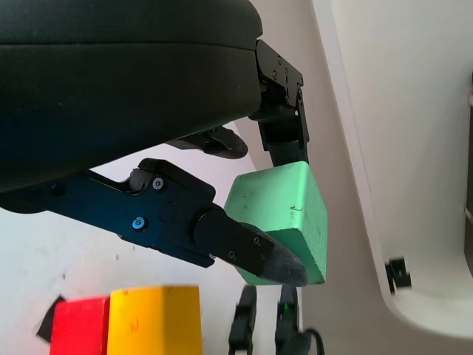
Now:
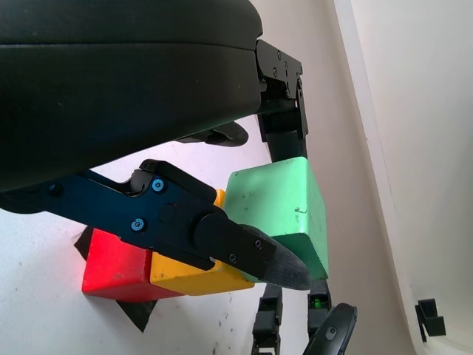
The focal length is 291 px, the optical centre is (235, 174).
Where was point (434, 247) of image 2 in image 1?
[404, 216]
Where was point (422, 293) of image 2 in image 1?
[392, 251]
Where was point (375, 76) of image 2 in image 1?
[346, 61]
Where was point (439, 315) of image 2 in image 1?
[406, 271]
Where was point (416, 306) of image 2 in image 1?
[386, 265]
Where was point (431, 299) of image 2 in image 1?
[401, 258]
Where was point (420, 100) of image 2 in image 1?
[392, 83]
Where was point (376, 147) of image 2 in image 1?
[347, 133]
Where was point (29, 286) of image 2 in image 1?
out of view
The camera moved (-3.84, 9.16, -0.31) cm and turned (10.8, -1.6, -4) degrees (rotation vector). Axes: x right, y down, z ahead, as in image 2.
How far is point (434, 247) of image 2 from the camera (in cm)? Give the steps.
Match in image 1: (404, 216)
Lens distortion: small
Corrected for the turn = (404, 216) rotated by (-10.8, 1.6, 4) degrees = (419, 289)
Parallax in y = 289 - 247 = 42 px
Pixels from centre = 289 - 174 = 115 px
Depth = (focal length * move down - pixels from centre * move ahead) / parallax = (291 * 9.16 - 115 * (-0.31)) / 42 = (2665.56 - (-35.65)) / 42 = 2701.21 / 42 = 64.3 cm
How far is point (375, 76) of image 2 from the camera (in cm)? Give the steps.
Match in image 1: (346, 61)
Lens distortion: small
Corrected for the turn = (346, 61) rotated by (-10.8, 1.6, 4) degrees = (355, 127)
Parallax in y = 127 - 76 = 51 px
Pixels from centre = 127 - 174 = -47 px
Depth = (focal length * move down - pixels from centre * move ahead) / parallax = (291 * 9.16 - (-47) * (-0.31)) / 51 = (2665.56 - 14.57) / 51 = 2650.99 / 51 = 52.0 cm
